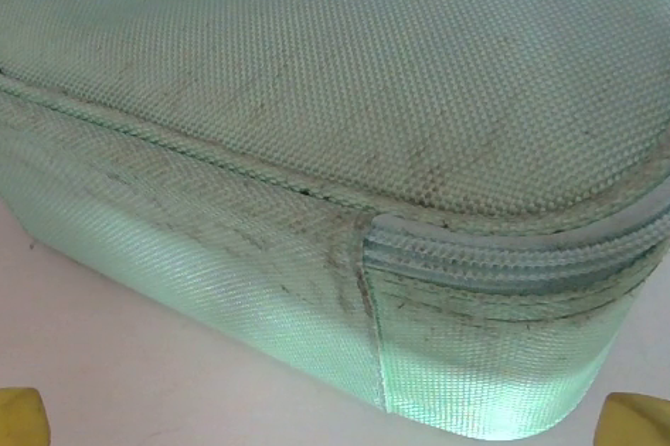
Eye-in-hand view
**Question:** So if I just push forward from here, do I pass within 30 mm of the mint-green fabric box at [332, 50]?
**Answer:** no

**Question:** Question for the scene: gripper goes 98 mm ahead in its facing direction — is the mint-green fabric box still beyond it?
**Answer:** no

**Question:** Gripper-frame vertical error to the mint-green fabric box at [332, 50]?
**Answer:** 49 mm up

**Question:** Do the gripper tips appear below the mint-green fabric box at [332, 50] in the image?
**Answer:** yes

